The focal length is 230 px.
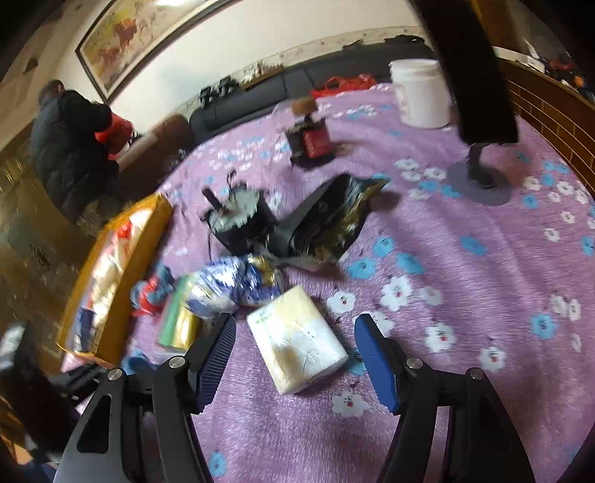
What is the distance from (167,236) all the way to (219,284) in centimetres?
23.9

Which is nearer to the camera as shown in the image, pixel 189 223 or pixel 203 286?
pixel 203 286

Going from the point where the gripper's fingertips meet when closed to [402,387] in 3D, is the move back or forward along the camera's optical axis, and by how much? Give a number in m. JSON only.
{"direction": "back", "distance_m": 0.065}

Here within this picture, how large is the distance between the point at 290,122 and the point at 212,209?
384 millimetres

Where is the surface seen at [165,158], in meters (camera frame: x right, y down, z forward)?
(-0.956, -0.728, 1.394)

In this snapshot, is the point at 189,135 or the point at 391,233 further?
the point at 189,135

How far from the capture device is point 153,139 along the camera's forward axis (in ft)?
4.142

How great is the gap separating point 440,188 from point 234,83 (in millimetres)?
1701

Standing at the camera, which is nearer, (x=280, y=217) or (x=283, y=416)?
(x=283, y=416)

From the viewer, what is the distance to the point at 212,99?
132.8 centimetres

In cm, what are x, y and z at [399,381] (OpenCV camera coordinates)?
(3.8, 4.5, 6.7)

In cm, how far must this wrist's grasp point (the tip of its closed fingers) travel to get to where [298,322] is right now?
1.8

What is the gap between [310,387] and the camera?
0.435 ft

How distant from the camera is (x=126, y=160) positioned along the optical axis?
42.91 inches

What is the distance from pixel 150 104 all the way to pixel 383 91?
206.9cm

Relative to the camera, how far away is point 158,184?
1360mm

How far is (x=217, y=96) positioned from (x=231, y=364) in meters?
1.801

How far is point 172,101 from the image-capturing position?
1.425m

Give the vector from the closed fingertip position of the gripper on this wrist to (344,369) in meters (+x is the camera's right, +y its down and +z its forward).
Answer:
(0.032, 0.037, 0.003)

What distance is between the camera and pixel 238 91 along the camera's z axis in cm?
121.8

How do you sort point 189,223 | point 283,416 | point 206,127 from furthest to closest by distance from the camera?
point 206,127
point 189,223
point 283,416

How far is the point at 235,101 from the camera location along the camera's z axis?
123.2cm

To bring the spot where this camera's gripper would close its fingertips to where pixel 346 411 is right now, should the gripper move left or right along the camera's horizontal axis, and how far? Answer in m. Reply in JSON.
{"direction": "right", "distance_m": 0.031}

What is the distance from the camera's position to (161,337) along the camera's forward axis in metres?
0.187

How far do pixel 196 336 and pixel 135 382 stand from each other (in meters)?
0.128

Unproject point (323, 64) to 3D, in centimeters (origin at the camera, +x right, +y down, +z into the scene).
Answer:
(18.0, -115.2, 100.4)

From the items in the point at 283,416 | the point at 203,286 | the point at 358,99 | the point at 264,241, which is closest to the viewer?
the point at 283,416
